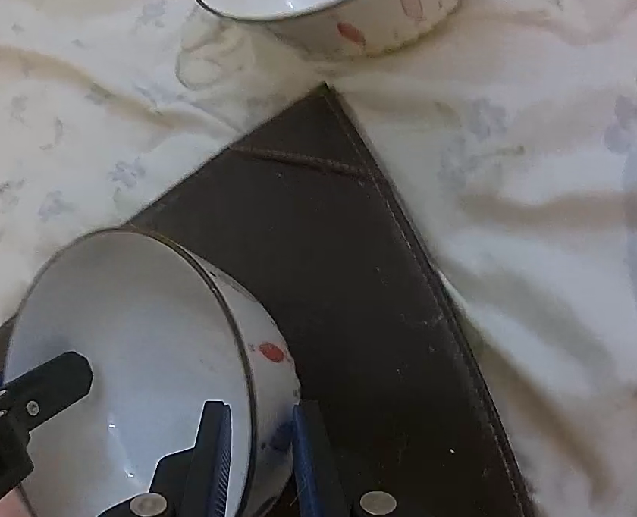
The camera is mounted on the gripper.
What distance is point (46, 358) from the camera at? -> about 0.155 m
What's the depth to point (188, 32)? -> about 0.224 m
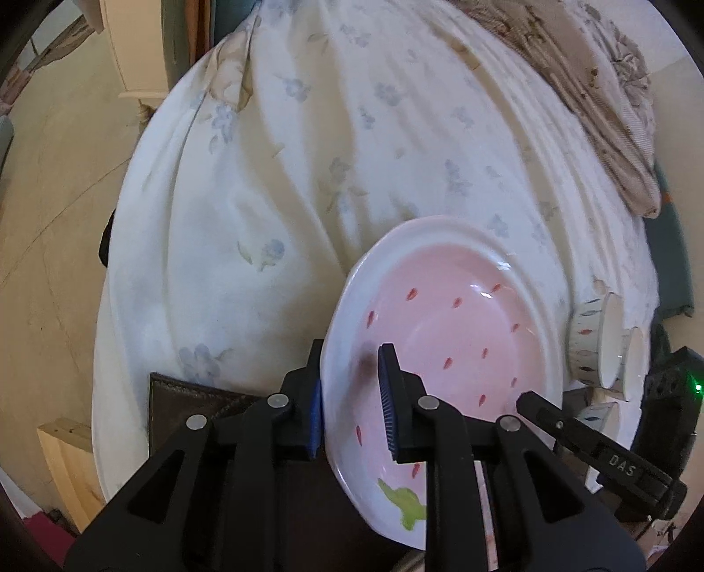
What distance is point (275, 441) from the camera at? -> about 0.064 m
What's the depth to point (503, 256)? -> about 0.168 m
